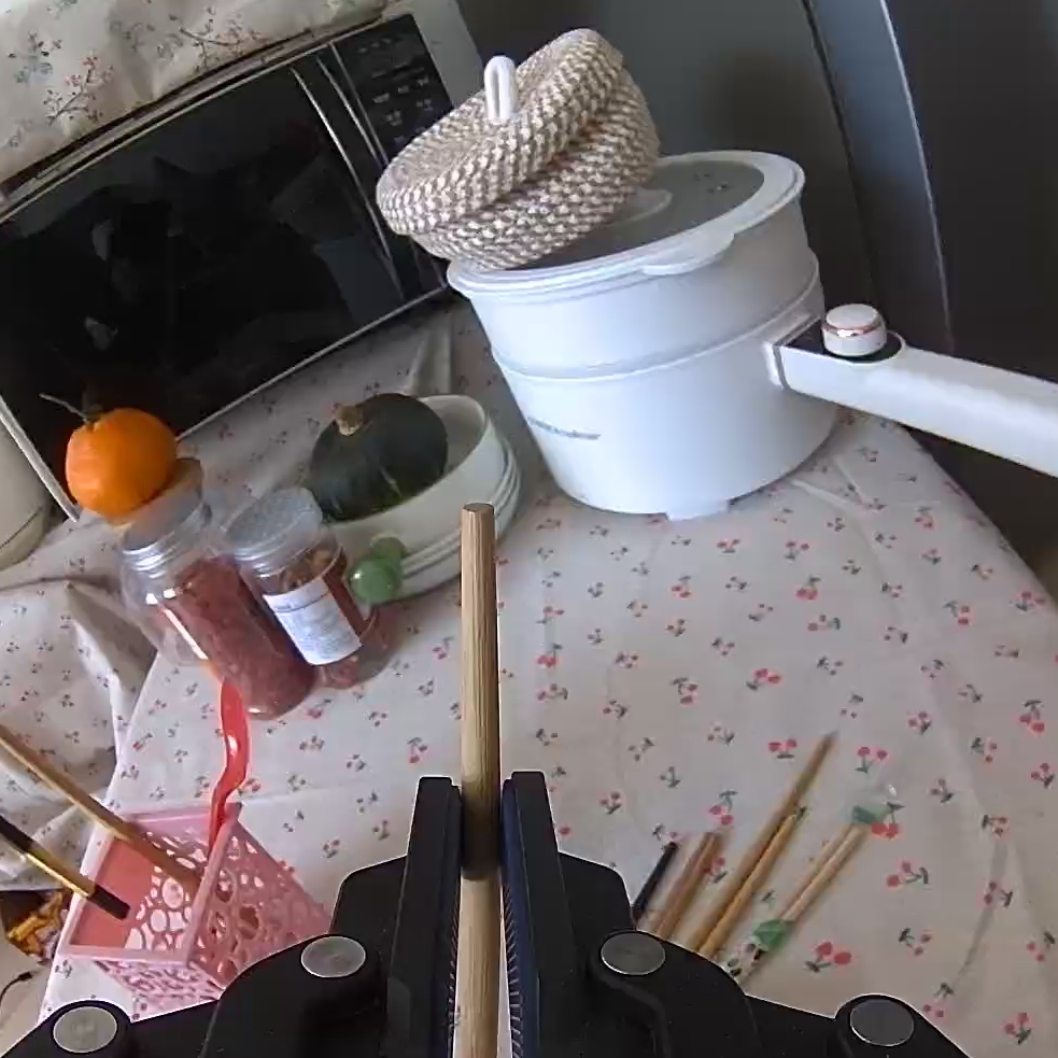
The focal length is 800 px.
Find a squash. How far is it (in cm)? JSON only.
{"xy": [382, 449], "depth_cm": 52.3}
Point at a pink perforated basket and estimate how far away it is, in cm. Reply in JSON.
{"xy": [221, 934], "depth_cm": 27.9}
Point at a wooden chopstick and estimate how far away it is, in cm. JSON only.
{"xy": [143, 843], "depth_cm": 33.0}
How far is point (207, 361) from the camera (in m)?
0.625
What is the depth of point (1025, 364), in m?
0.558
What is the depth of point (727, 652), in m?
0.410
